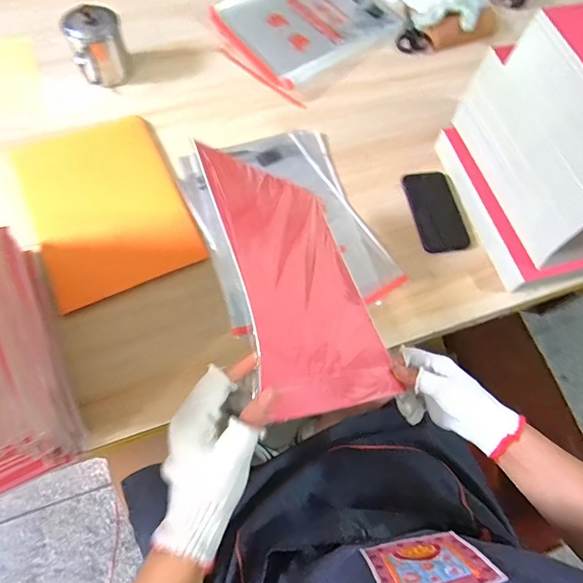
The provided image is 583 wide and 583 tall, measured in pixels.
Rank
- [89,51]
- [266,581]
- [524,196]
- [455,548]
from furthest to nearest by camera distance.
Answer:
[89,51] > [524,196] > [266,581] > [455,548]

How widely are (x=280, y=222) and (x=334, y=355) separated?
6.42 inches

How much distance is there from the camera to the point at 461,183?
2.212 ft

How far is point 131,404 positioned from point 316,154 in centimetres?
48.5

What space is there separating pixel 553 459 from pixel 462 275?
0.281m

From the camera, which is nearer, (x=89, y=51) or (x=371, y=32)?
(x=89, y=51)

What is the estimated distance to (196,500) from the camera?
0.987ft

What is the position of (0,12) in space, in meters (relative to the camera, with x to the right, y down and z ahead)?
(-0.577, -0.553, 0.819)

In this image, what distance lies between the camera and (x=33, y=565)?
1091mm

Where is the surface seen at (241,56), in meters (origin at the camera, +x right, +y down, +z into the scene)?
(-0.099, -0.461, 0.809)

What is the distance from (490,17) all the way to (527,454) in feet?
2.801

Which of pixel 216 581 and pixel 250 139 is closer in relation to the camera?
pixel 216 581

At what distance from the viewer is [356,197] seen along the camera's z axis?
0.675 meters

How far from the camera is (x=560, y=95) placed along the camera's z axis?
0.501 meters

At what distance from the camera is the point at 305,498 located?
54.3cm

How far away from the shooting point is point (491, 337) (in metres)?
1.003

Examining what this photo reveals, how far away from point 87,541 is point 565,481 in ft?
3.939

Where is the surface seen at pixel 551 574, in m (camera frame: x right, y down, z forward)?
(0.172, 0.187, 0.273)

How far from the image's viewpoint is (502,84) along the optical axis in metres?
0.590

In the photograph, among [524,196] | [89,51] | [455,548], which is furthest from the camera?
[89,51]

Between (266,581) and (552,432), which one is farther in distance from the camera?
(552,432)

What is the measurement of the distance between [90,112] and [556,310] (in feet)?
5.371

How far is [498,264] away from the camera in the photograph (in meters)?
0.625
